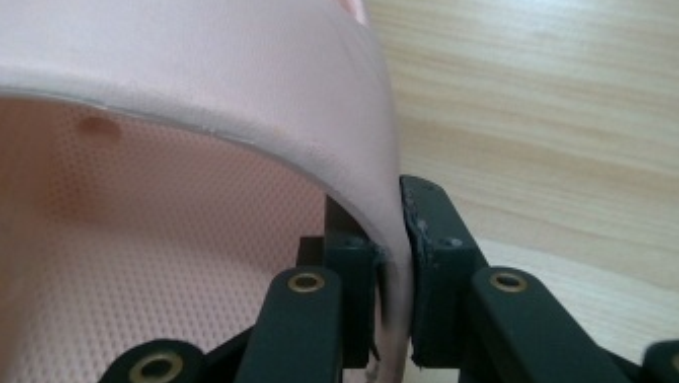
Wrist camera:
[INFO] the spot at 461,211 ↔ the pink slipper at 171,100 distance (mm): 143
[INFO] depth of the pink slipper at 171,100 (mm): 66
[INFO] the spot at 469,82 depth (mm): 207
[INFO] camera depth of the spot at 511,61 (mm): 208
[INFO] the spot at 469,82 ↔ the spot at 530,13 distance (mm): 51
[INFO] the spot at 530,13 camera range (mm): 217
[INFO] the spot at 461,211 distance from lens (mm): 185
